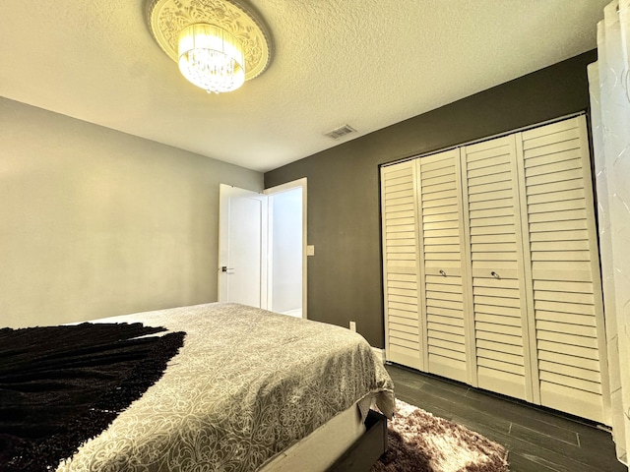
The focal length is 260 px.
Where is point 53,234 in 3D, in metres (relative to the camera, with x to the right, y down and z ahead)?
(-2.35, -0.01, 2.31)

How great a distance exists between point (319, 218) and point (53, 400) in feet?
9.09

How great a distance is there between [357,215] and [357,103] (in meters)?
1.15

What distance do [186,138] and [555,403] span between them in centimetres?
394

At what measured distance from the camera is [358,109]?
2.37 metres

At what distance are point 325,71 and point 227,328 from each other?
187 cm

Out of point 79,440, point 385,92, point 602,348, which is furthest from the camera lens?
point 385,92

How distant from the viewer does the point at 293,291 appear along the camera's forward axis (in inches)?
186

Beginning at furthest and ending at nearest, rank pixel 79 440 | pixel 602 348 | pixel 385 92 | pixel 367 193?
1. pixel 367 193
2. pixel 385 92
3. pixel 602 348
4. pixel 79 440

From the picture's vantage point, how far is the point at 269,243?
3.98 meters

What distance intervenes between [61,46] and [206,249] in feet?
7.23

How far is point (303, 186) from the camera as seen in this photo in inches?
137

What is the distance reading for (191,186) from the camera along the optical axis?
10.6ft

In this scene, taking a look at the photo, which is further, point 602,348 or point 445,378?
point 445,378

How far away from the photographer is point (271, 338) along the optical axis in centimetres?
132

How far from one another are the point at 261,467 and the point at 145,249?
2705 millimetres

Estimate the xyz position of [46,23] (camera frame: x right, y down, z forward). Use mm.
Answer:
(-1520, -1208, 1458)

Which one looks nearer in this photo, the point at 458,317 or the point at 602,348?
the point at 602,348

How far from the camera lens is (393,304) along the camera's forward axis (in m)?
2.57

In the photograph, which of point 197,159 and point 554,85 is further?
point 197,159

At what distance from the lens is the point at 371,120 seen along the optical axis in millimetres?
2566

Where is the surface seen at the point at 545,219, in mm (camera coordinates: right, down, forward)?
(1621, -114, 1807)

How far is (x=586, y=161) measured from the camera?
168 cm
